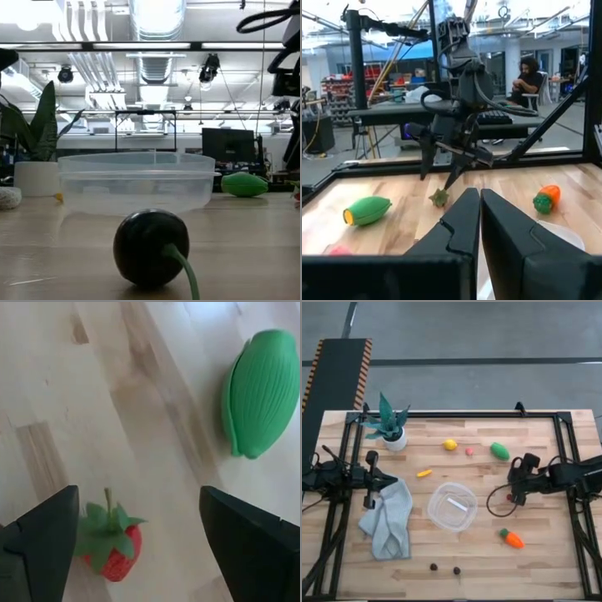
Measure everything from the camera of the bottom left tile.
If I'm looking through this camera, how far away is the green oval pod near 262,392? ~7.0 inches.
Check the length of the green oval pod near 262,392. ~3.6 inches.
Looking at the green oval pod near 262,392, how wide is it? ~1.9 inches.
